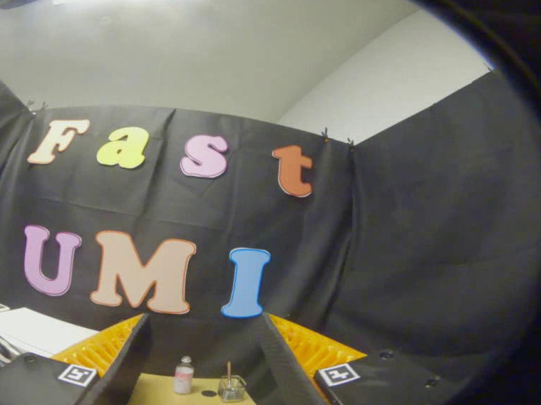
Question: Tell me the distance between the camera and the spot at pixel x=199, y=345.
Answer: The estimated depth of the spot at pixel x=199, y=345 from the camera is 654 millimetres.

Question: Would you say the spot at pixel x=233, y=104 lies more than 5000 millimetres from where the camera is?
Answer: no

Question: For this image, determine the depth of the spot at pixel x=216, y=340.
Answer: The z-distance from the camera to the spot at pixel x=216, y=340 is 687 millimetres.

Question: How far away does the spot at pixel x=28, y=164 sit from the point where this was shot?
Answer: Seen from the camera, the spot at pixel x=28, y=164 lies at a depth of 576 millimetres.

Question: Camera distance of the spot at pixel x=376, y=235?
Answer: The spot at pixel x=376, y=235 sits 862 millimetres from the camera.

